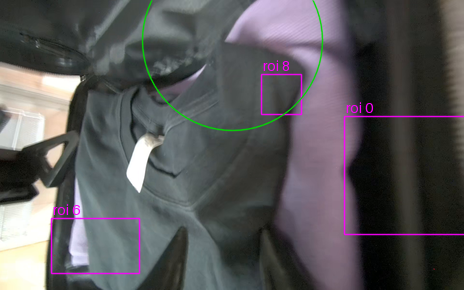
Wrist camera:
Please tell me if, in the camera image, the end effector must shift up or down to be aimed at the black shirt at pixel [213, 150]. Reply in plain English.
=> As shown by the wrist cam, the gripper reaches the black shirt at pixel [213, 150] in aim by moving up.
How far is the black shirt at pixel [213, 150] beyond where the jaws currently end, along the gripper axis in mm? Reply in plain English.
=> Depth-wise, along the approach, the black shirt at pixel [213, 150] lies in front of the fingers by 23 mm.
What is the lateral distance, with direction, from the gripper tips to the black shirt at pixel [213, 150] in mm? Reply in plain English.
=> The off-center distance of the black shirt at pixel [213, 150] from the gripper centerline is 3 mm to the left.
